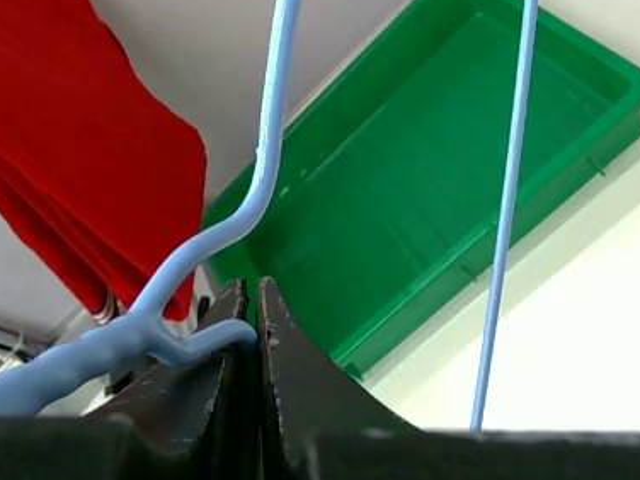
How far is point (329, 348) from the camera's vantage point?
60.6cm

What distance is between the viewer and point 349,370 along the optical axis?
1.799 feet

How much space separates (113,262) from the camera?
1.515 ft

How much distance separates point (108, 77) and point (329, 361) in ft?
1.443

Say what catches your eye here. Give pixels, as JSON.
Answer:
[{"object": "light blue hanger", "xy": [286, 24]}]

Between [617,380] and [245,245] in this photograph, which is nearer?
[617,380]

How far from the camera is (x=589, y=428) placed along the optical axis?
0.461m

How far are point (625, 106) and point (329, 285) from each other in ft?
0.967

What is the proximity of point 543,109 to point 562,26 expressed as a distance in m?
0.073

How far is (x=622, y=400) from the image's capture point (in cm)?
45.6

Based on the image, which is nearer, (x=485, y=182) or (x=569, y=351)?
(x=569, y=351)

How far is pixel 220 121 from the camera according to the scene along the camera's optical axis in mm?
746

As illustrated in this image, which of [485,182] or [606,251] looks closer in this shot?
[606,251]

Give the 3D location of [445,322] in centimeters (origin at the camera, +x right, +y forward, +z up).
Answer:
(9.9, 55.1, -6.6)

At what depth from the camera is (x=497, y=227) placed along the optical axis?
507mm

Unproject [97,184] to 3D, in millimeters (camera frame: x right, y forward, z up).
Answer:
(-150, 439, 37)

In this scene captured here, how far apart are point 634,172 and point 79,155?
401 mm

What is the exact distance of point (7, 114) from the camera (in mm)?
399
